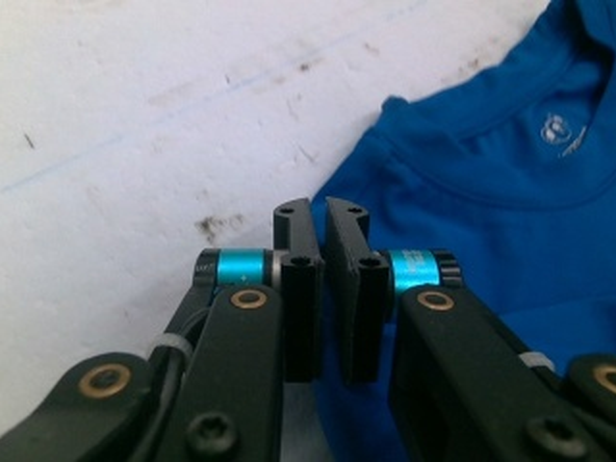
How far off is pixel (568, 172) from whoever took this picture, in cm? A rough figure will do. 16 cm.
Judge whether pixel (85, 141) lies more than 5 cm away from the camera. Yes.
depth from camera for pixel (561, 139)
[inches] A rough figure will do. 7 in.
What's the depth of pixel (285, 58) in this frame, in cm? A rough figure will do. 16 cm.
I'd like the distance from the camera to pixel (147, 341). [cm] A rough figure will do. 10 cm.
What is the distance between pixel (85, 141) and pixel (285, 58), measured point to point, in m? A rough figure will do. 0.08 m.
